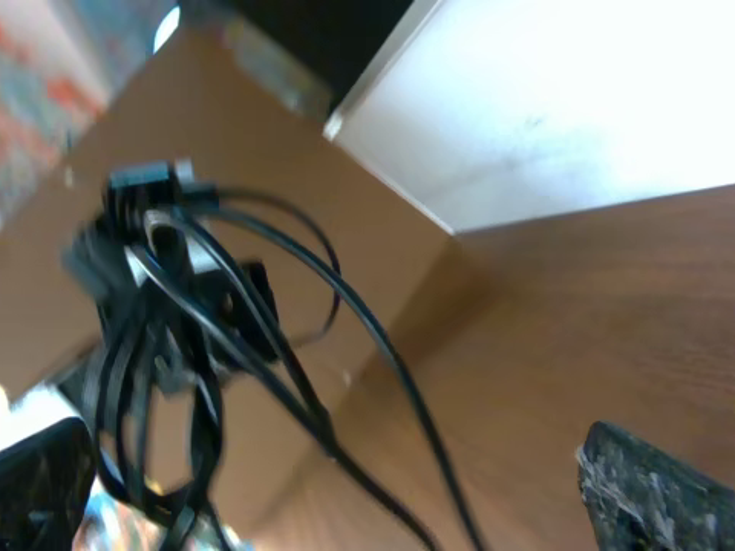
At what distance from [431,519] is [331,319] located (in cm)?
56.1

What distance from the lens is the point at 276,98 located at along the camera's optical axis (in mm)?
1086

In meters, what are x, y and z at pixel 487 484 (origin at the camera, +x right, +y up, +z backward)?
(0.136, -0.237, -0.572)

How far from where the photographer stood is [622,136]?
0.591 meters

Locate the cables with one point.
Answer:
(182, 306)

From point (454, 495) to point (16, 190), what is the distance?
2.647 metres

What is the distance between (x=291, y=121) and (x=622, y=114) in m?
0.717

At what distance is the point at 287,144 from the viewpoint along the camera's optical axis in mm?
1090

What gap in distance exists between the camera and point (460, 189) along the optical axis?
96.2 cm

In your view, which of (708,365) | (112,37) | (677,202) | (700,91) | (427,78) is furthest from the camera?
(112,37)

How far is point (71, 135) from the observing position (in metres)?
2.431

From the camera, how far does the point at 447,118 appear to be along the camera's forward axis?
778 mm

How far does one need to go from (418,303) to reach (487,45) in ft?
1.950

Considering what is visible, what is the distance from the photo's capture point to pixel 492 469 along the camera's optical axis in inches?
22.89

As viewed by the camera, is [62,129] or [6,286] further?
[62,129]

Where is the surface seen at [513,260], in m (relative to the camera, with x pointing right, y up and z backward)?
(0.245, 0.025, -0.856)

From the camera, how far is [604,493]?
9.0 cm

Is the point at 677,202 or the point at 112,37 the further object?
the point at 112,37
